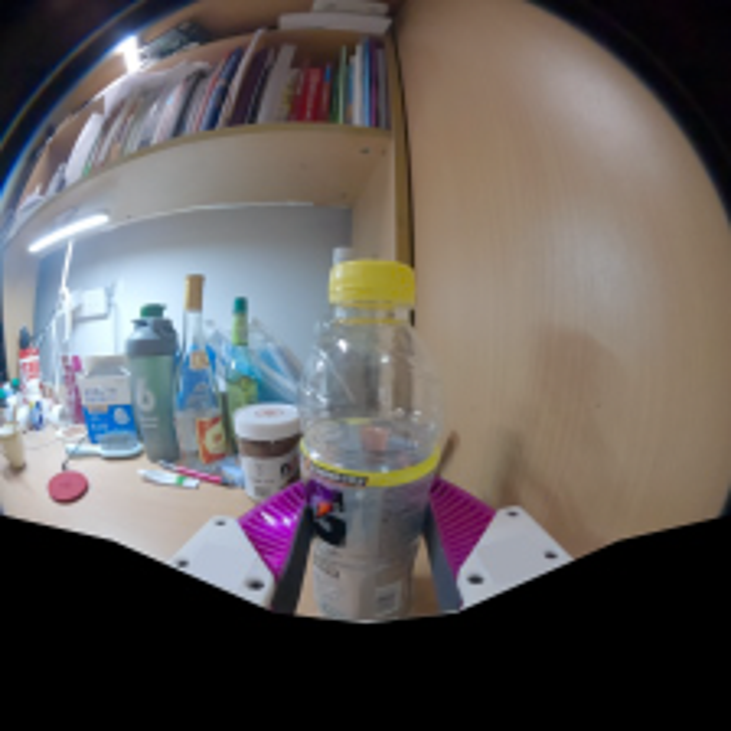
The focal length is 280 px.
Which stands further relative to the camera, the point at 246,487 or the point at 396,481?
the point at 246,487

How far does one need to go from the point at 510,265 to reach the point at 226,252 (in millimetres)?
647

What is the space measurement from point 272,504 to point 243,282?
63.1 cm

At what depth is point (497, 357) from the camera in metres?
0.197

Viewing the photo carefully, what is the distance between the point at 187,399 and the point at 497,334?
380 millimetres

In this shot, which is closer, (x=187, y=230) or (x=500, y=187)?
(x=500, y=187)

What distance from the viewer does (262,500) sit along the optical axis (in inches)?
11.32

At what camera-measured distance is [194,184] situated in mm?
347

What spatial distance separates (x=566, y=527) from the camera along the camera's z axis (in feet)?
0.381

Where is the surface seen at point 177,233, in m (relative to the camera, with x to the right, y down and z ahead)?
(-0.486, -0.335, 0.551)

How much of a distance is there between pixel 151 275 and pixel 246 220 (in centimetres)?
29.1

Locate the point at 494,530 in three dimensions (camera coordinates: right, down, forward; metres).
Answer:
(0.045, 0.058, 0.080)

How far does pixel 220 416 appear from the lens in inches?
14.48

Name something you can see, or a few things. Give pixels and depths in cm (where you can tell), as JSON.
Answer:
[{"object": "yellow cap", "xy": [373, 282]}, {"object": "wooden desk", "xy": [132, 507]}, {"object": "loaded bookshelf", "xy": [230, 148], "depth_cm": 27.2}, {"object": "small white-lidded jar", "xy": [269, 445], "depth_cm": 28.3}, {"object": "plain beige wall", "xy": [572, 262], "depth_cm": 11.9}]

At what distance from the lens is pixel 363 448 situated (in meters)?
0.096

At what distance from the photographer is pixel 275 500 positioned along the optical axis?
0.110m

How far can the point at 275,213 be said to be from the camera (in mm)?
611

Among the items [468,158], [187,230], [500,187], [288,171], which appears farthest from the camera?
[187,230]
